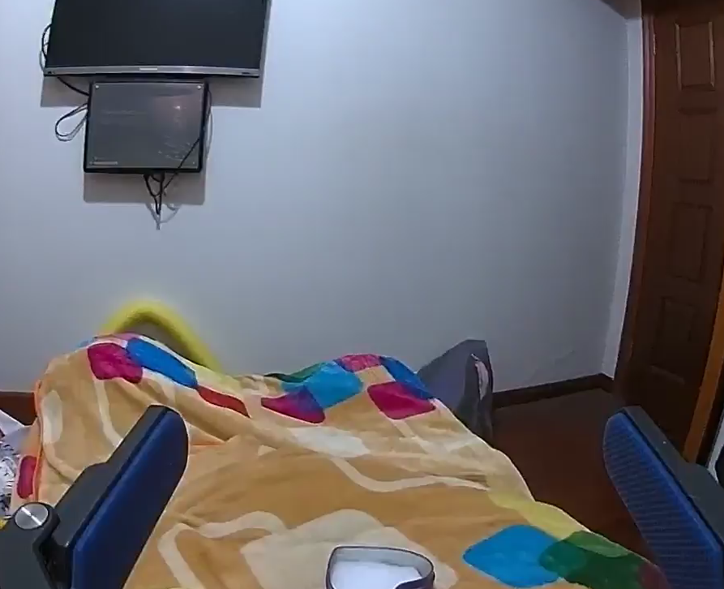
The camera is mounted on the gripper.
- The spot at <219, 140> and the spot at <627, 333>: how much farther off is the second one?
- 0.63 m, approximately.
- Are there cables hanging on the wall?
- Yes, dark cables hang on the wall.
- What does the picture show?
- A gripper's two blue-padded jaws reach over a bed with a colourful blanket, in a room with a wall-mounted screen and a wooden door.
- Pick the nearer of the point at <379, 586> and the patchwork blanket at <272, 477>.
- The point at <379, 586> is closer.
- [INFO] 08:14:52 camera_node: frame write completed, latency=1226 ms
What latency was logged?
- 1226 ms
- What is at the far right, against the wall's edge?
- A brown wooden door
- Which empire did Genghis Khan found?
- Genghis Khan founded the Mongol Empire.
